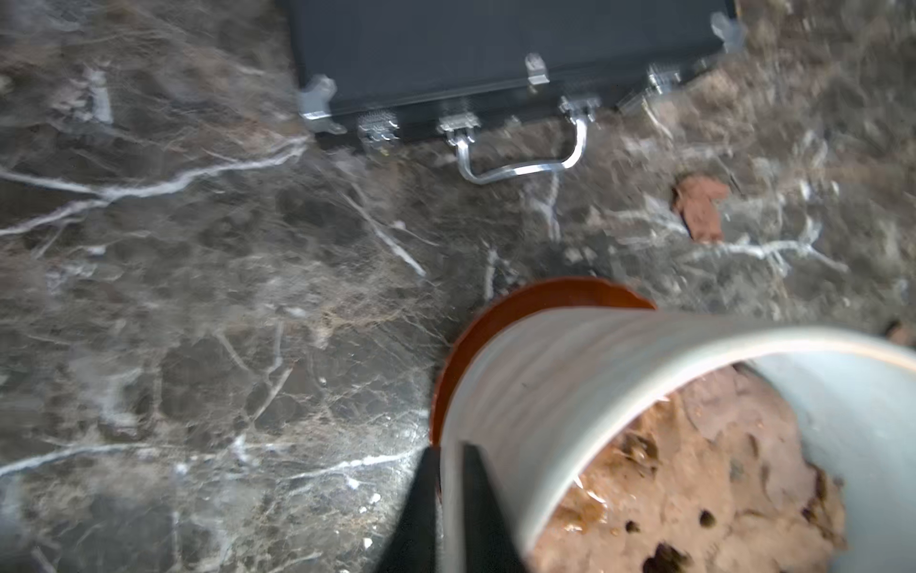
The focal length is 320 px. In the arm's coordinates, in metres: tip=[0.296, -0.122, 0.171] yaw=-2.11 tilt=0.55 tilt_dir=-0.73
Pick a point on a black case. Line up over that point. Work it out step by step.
Black case: at (405, 64)
Where the gripper would land: (426, 361)
Gap right in the picture ≈ -0.017 m
Gap up in the picture ≈ 0.180 m
Picture right, in the arm's axes = (cos(yaw), sin(yaw)) = (cos(-2.11), sin(-2.11)) = (-0.513, -0.858)
Picture up, in the arm's axes = (-sin(yaw), cos(yaw)) = (0.858, -0.513)
Move = gap right * picture right + gap up * picture up = -0.017 * (-0.513, -0.858) + 0.180 * (0.858, -0.513) = (0.163, -0.078) m
Goal = tip + move = (0.296, -0.122) + (0.163, -0.078) = (0.459, -0.200) m
Length of the move = sqrt(0.163^2 + (-0.078)^2) = 0.181 m
Lined up already (within 0.02 m)? 0.181 >= 0.02, so no
